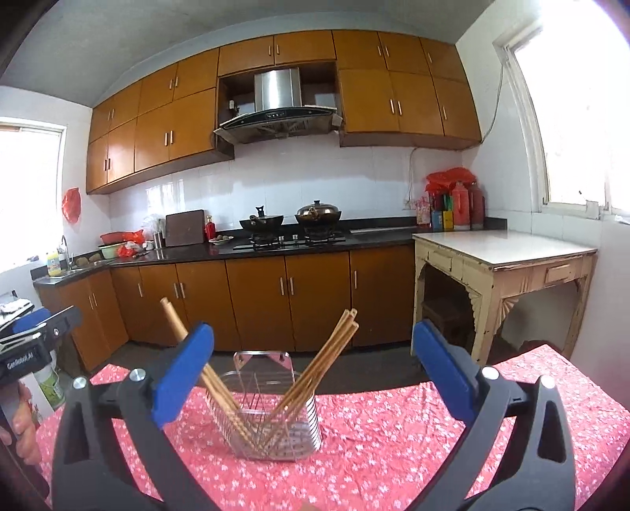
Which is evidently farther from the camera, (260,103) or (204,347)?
(260,103)

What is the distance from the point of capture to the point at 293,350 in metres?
1.523

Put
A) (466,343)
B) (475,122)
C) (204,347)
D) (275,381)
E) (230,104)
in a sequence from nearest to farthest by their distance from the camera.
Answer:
(204,347) → (275,381) → (466,343) → (475,122) → (230,104)

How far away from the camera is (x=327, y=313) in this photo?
1.456m

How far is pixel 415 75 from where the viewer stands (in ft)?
4.295

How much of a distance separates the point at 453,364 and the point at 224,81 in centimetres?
208.0

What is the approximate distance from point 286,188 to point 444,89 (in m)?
1.532

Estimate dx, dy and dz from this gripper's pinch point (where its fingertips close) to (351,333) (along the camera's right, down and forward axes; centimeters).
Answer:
(4.2, 5.3, 14.2)

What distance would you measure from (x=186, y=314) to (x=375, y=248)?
4.356 feet

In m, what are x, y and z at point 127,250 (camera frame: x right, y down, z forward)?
(-1.674, -0.051, 1.699)

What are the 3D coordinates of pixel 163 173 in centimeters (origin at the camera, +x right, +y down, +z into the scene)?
(-132.7, -73.8, 174.7)

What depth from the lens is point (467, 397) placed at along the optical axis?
0.196 feet

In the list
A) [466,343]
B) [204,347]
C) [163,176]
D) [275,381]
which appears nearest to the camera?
[204,347]

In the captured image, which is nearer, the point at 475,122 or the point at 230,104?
the point at 475,122

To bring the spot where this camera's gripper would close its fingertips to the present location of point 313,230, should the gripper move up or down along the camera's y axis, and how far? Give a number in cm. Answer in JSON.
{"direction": "up", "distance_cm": 20.9}

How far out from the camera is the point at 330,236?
5.284 ft

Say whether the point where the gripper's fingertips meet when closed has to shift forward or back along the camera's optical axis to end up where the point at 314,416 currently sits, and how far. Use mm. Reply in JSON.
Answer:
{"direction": "forward", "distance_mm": 140}

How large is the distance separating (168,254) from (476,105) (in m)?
2.678

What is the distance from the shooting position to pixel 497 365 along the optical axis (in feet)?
1.304

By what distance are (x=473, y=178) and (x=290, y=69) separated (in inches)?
64.54

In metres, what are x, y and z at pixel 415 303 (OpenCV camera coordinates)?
(0.608, 0.279, 1.342)

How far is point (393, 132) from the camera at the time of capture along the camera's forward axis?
4.689ft

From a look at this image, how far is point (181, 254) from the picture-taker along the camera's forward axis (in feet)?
5.071

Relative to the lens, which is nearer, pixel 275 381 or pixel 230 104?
pixel 275 381

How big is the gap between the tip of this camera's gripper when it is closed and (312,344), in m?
1.479

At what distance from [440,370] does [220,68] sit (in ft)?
6.830

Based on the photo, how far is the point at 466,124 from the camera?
53.90 inches
